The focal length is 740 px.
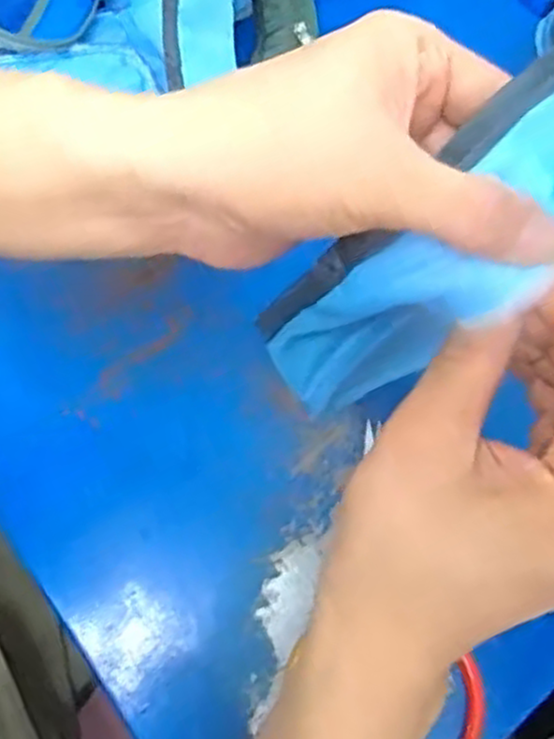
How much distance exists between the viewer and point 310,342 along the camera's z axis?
1.014ft

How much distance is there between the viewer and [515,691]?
43.5cm

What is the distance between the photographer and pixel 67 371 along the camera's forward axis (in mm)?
507

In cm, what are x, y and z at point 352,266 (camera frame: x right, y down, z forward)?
(2.5, -3.5, 24.6)

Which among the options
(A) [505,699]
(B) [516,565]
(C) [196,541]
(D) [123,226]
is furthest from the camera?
(C) [196,541]

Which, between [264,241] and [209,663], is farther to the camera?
[209,663]

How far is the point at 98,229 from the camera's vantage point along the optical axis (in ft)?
0.773

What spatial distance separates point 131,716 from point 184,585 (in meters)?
0.075

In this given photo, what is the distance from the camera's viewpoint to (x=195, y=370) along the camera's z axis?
19.78 inches

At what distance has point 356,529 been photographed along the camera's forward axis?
23.4cm

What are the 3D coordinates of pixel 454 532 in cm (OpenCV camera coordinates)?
(5.2, 4.7, 22.0)

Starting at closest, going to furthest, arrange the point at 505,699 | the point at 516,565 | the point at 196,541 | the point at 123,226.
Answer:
the point at 516,565
the point at 123,226
the point at 505,699
the point at 196,541

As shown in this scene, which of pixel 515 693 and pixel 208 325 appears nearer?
pixel 515 693

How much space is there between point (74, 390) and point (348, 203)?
0.342 meters

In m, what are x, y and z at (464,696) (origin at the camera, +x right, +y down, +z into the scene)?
(0.106, 0.182, 0.431)

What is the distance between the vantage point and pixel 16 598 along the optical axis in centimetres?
48.6

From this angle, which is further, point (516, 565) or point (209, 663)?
point (209, 663)

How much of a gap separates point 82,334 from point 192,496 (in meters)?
0.133

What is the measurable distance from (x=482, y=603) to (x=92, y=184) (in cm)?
16.9

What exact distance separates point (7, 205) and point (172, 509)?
290 millimetres

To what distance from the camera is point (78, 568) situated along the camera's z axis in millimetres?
484

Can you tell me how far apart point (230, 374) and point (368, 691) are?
0.287 meters

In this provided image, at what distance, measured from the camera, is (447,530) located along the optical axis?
0.220 meters
